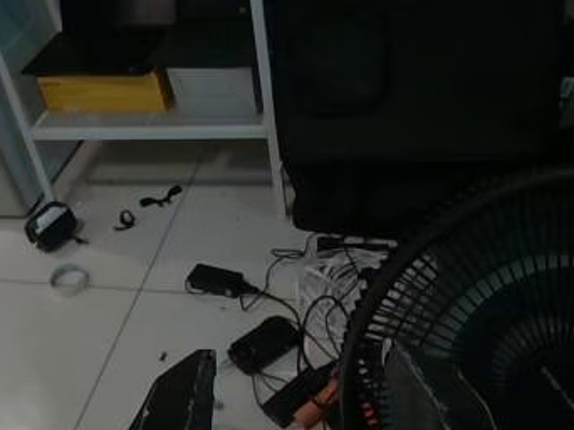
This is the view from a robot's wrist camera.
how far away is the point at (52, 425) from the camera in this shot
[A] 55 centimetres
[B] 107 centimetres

B

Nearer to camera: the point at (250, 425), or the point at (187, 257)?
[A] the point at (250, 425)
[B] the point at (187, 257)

A

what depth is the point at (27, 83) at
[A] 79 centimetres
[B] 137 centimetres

B

